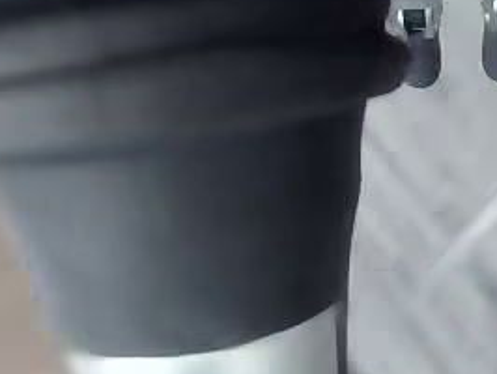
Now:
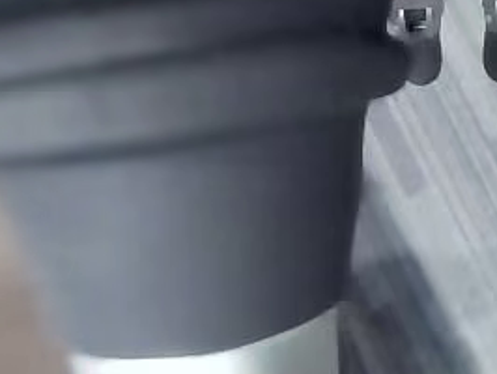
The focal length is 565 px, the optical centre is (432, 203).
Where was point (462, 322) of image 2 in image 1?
out of view
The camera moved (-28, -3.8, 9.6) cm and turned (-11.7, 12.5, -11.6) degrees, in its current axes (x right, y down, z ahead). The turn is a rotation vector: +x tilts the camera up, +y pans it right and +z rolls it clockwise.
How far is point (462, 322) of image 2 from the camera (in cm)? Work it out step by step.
Match in image 1: out of view, so can't triangulate
Depth: about 64.5 cm
